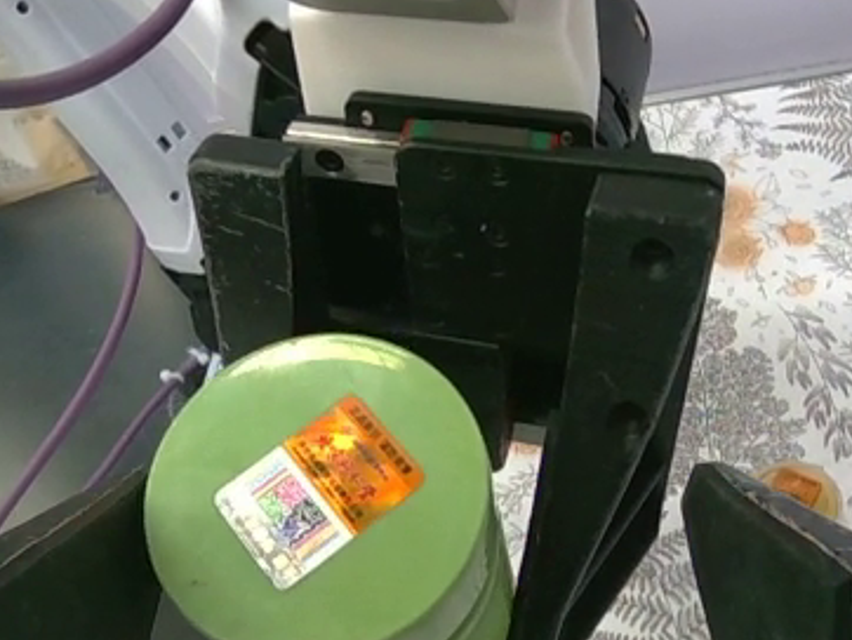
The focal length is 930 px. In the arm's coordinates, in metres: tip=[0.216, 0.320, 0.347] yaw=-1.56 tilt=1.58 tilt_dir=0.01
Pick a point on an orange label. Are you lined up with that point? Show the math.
Orange label: pixel (347, 455)
Going straight down, the gripper lands at: (421, 489)
Offset right in the picture: about -0.005 m
Offset up in the picture: about -0.006 m, ignoring height (the point only appears above the landing spot because of the viewpoint)
Picture right, in the arm's axes = (cos(yaw), sin(yaw)) = (cos(-1.56), sin(-1.56)) = (0.011, -1.000)
Picture up, in the arm's axes = (-sin(yaw), cos(yaw)) = (1.000, 0.011)
Move = offset right * picture right + offset up * picture up = -0.005 * (0.011, -1.000) + (-0.006) * (1.000, 0.011) = (-0.006, 0.005) m
Target = tip + move = (0.216, 0.320) + (-0.006, 0.005) = (0.210, 0.325) m
Length of the move = sqrt((-0.006)^2 + 0.005^2) = 0.008 m
Lined up (within 0.02 m)? 0.008 < 0.02, so yes
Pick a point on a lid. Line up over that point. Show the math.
Lid: pixel (290, 570)
Going straight down, the gripper lands at: (421, 489)
Offset right in the picture: about -0.013 m
Offset up in the picture: about -0.022 m
Picture right, in the arm's axes = (cos(yaw), sin(yaw)) = (cos(-1.56), sin(-1.56)) = (0.011, -1.000)
Picture up, in the arm's axes = (-sin(yaw), cos(yaw)) = (1.000, 0.011)
Move = offset right * picture right + offset up * picture up = -0.013 * (0.011, -1.000) + (-0.022) * (1.000, 0.011) = (-0.022, 0.013) m
Target = tip + move = (0.216, 0.320) + (-0.022, 0.013) = (0.194, 0.333) m
Length of the move = sqrt((-0.022)^2 + 0.013^2) = 0.026 m
Lined up before moving (within 0.02 m)? 0.026 >= 0.02, so no
